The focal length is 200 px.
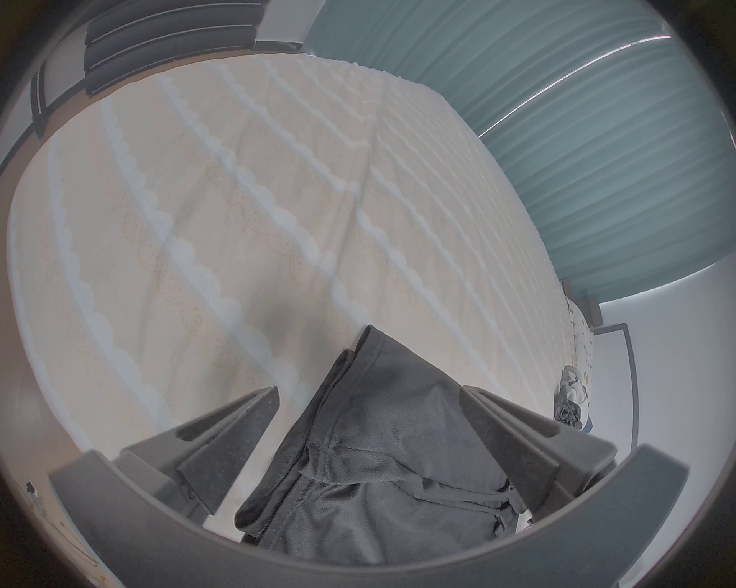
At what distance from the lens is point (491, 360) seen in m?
0.264

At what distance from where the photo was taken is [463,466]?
0.576 ft

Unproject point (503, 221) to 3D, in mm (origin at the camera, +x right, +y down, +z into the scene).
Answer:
(395, -208, 480)

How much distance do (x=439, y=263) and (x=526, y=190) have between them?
1.463 meters

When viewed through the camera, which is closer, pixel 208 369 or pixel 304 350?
pixel 208 369

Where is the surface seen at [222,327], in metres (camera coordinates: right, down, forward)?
(-0.091, 0.021, 0.108)

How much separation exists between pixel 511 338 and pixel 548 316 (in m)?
0.463

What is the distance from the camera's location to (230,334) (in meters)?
0.110

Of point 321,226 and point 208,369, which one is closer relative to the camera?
point 208,369

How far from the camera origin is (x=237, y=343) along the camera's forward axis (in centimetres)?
11.1

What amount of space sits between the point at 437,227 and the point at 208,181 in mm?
269

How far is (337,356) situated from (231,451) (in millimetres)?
100

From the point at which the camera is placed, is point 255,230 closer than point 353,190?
Yes

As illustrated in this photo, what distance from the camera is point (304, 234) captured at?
155 millimetres

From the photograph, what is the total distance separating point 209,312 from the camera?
0.106 meters

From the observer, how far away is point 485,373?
0.808 feet

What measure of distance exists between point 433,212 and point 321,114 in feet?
0.702

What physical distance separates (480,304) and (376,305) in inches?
7.66

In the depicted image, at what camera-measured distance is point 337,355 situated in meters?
0.146

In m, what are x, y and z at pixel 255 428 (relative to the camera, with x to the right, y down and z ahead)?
(-0.047, 0.057, 0.067)

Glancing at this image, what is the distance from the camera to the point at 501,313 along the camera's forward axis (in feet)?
1.035

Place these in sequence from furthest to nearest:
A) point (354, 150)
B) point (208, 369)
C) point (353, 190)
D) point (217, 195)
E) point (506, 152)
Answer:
point (506, 152) > point (354, 150) > point (353, 190) > point (217, 195) > point (208, 369)

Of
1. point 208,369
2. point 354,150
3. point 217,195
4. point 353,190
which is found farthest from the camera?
point 354,150
